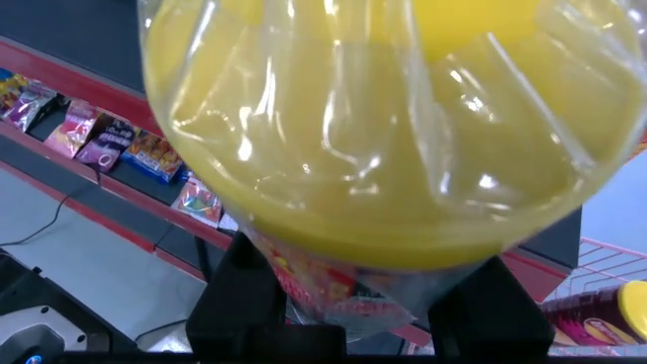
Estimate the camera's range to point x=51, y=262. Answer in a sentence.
The depth is 124.8 cm.
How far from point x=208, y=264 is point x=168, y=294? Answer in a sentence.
I'd say 20.3 cm.
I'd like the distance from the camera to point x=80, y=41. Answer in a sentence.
It's roughly 44.0 cm from the lens.
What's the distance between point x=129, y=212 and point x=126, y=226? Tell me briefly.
Close to 5.5 cm.
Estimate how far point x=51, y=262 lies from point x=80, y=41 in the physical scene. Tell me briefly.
~117.0 cm
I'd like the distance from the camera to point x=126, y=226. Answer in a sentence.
I'd estimate 120.5 cm.
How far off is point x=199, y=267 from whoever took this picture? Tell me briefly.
About 111.8 cm.
